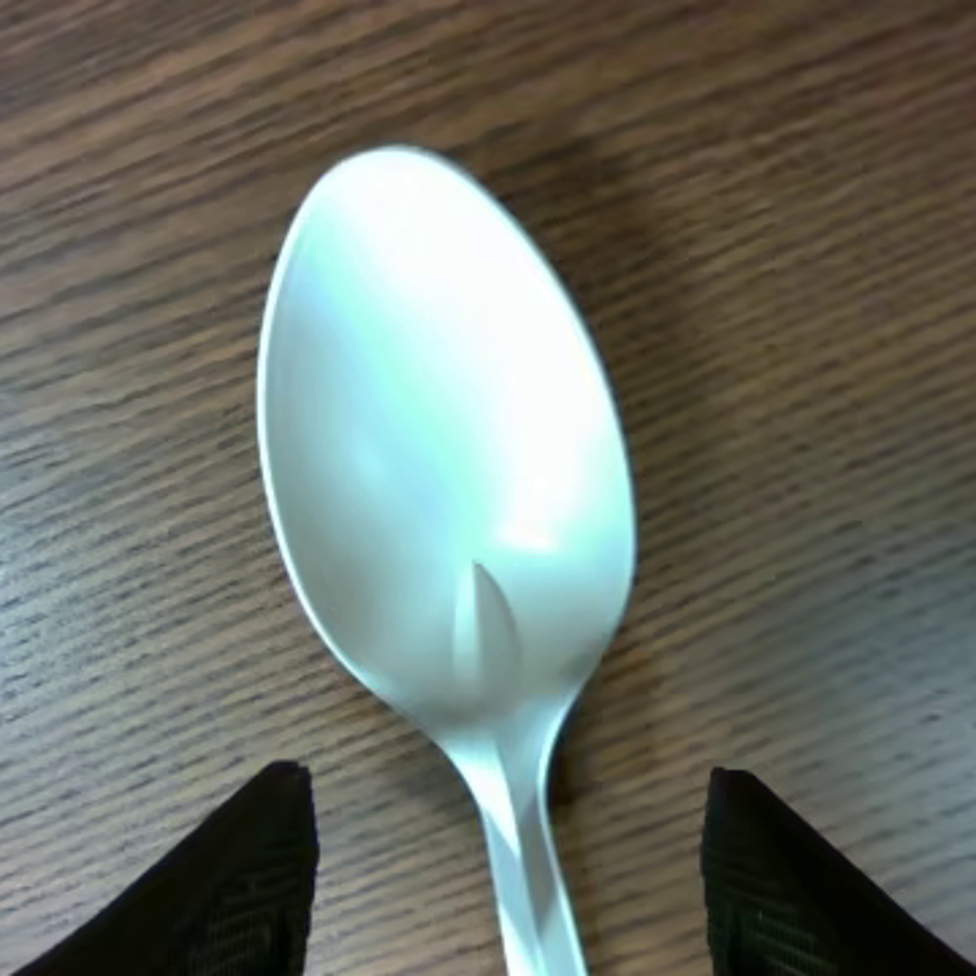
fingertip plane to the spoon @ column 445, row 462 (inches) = 0.6
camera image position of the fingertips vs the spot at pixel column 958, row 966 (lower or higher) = higher
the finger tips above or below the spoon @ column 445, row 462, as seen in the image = below
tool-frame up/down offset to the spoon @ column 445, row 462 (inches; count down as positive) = -1.3
